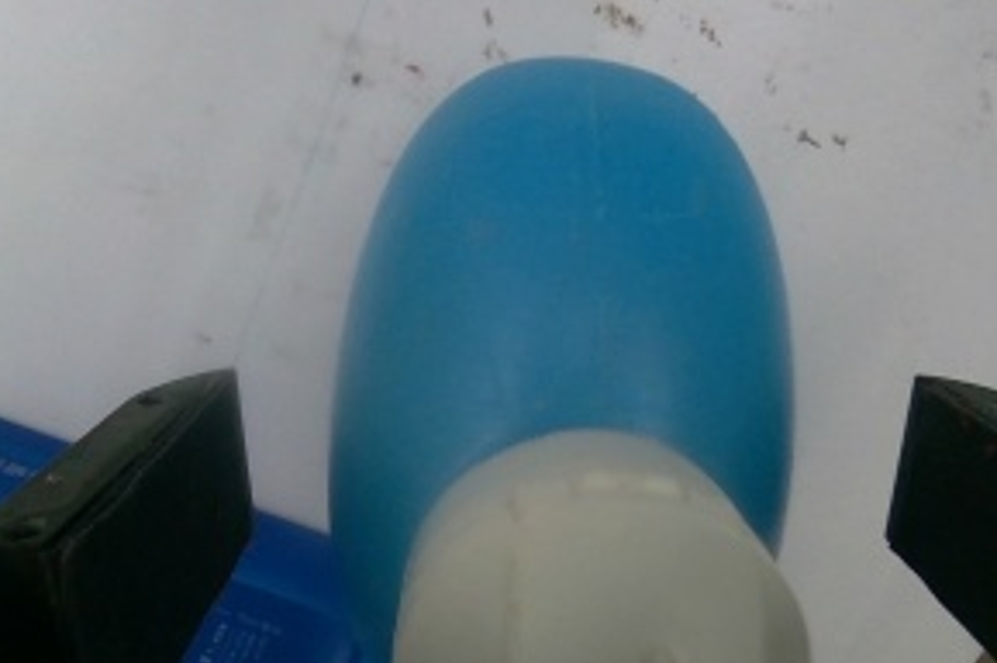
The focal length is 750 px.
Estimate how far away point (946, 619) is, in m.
0.286
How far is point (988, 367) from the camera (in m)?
0.257
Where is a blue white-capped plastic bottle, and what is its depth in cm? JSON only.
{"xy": [560, 440], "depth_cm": 6.3}
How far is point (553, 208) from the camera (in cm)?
7.1
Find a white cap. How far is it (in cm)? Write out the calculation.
Location: (601, 640)
Opposite edges: (401, 600), (791, 600)
Span in pixels = 791 − 401 = 390 px
Real span ≈ 2.8 cm
Distance from the camera = focal length × real span ÷ span in pixels = 750 × 2.8 ÷ 390 = 5.4 cm
